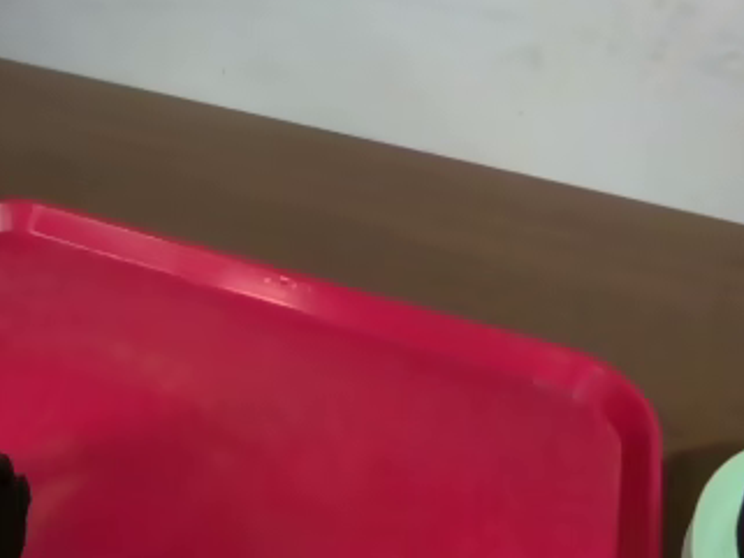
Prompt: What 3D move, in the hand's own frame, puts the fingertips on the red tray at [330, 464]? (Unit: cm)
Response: left by 2 centimeters, down by 16 centimeters, forward by 18 centimeters

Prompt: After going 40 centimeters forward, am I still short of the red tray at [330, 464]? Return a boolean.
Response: false

